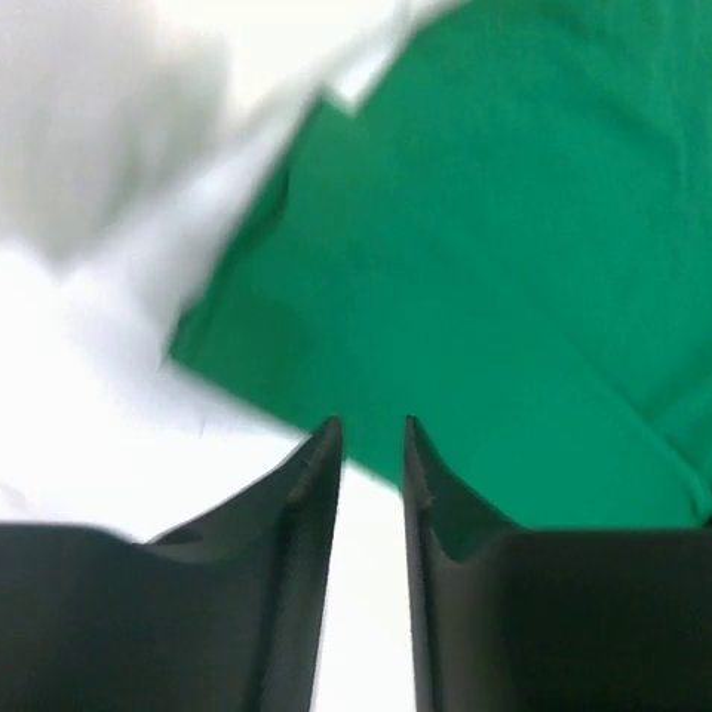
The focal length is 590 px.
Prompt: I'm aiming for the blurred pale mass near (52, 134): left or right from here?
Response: Left

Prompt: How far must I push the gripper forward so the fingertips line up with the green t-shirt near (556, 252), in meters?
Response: About 0.137 m

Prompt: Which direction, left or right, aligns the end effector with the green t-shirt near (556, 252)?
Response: Right

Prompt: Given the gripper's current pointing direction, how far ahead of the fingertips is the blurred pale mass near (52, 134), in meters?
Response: About 0.076 m

